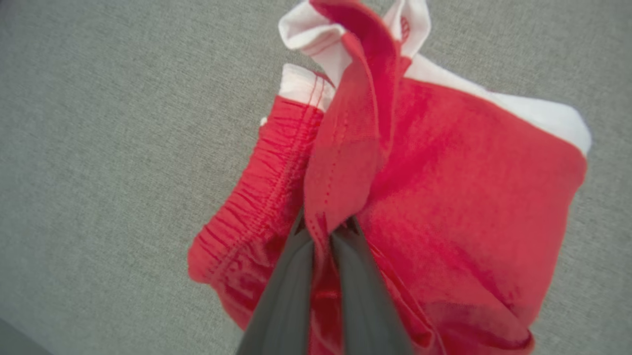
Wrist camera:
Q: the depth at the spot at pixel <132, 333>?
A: ~15.6 cm
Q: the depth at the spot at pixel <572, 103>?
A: ~13.4 cm
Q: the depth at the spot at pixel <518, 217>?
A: ~13.1 cm
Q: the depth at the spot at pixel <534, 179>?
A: ~13.1 cm
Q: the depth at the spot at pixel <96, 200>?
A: ~15.2 cm
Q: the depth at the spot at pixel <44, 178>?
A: ~15.5 cm
